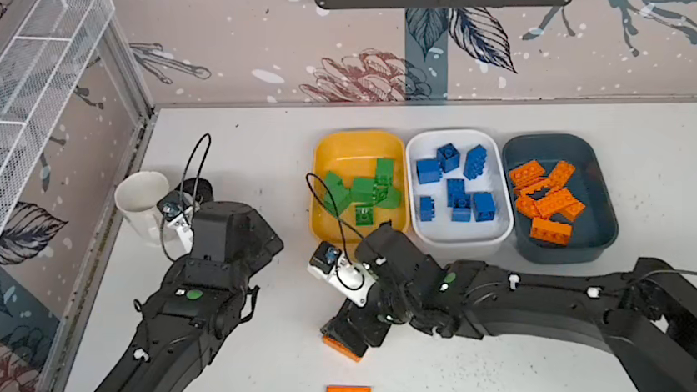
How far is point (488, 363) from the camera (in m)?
0.894
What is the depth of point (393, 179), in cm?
110.9
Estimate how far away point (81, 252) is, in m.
1.073
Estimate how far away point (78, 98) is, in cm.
106.5
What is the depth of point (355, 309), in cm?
78.3
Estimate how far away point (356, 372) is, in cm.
88.9
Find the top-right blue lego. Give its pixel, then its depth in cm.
(484, 205), 105.2 cm
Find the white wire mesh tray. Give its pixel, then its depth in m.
(47, 39), 0.894 m
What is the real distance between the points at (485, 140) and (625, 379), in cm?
61.4
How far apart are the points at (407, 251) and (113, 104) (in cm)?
77.6
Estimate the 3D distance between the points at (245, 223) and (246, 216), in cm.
0.9
